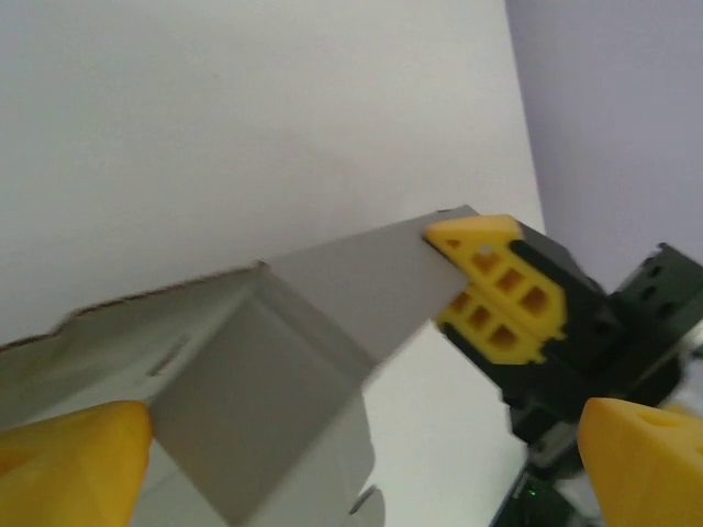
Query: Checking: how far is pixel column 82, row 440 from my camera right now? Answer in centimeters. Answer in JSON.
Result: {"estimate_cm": 7.4}
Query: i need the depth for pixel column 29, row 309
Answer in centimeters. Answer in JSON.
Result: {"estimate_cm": 17.2}
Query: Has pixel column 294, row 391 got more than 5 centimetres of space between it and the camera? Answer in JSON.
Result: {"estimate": true}
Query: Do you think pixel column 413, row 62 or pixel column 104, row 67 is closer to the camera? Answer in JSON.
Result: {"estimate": "pixel column 104, row 67"}
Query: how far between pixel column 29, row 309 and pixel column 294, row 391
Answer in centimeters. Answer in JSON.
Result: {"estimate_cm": 13.8}
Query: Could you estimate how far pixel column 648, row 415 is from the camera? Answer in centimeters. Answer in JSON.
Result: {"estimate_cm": 8.0}
